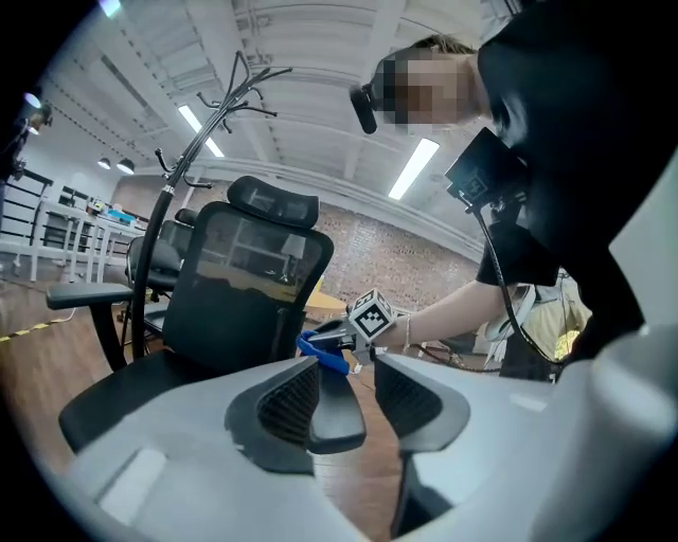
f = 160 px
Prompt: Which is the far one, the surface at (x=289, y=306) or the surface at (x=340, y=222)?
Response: the surface at (x=340, y=222)

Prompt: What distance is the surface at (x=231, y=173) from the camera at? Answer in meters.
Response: 2.31 meters

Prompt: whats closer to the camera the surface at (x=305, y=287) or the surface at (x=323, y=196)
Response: the surface at (x=305, y=287)

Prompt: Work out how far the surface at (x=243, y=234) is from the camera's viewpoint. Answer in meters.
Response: 0.47 meters

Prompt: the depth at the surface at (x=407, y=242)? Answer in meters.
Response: 2.85 meters

